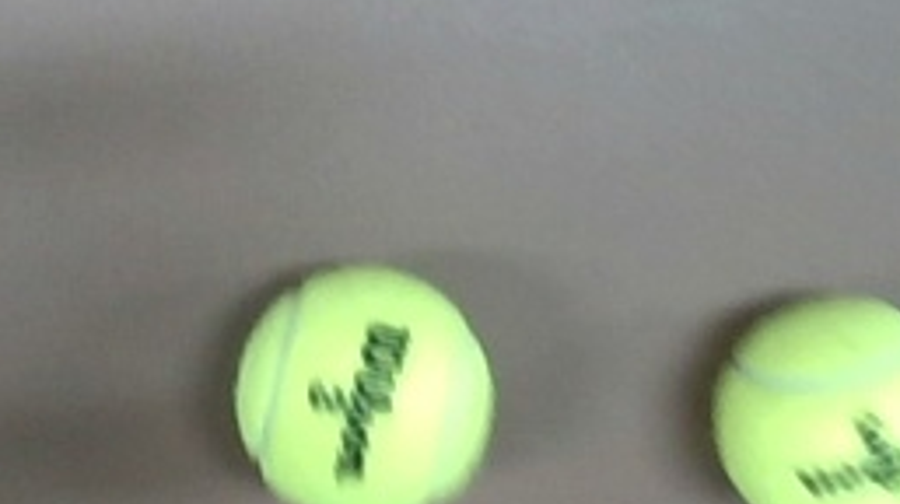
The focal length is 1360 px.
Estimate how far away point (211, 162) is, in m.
0.381
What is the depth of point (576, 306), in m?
0.394
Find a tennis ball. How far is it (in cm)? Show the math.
Position in the image: (369, 397)
Endpoints: (259, 464), (470, 333)
Size in the image = √((470 − 259)² + (464 − 333)²) = 248 px
Real size ≈ 6.4 cm
Distance from the camera = focal length × real size / size in the image = 1360 × 6.4 / 248 = 35.1 cm
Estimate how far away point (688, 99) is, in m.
0.380
